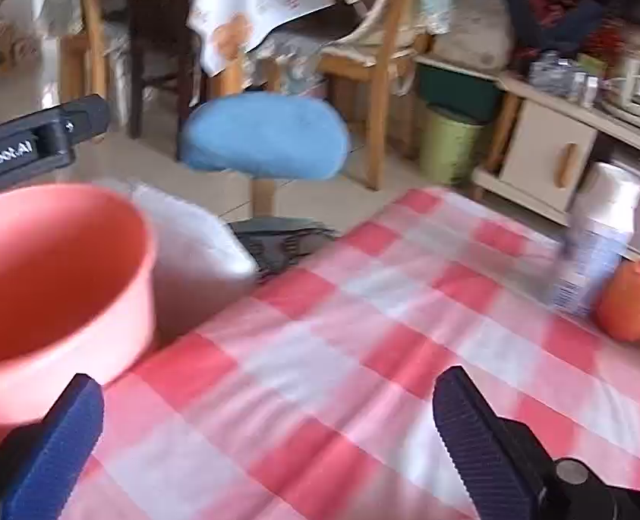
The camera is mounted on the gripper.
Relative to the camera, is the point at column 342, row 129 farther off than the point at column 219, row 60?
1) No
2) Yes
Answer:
1
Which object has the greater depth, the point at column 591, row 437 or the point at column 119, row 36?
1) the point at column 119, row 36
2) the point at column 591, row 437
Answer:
1
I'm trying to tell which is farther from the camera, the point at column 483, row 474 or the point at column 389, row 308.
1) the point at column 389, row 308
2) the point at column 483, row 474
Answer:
1
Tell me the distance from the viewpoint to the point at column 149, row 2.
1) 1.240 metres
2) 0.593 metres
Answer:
1
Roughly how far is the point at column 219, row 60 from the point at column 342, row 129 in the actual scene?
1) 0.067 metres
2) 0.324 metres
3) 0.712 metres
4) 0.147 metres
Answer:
3
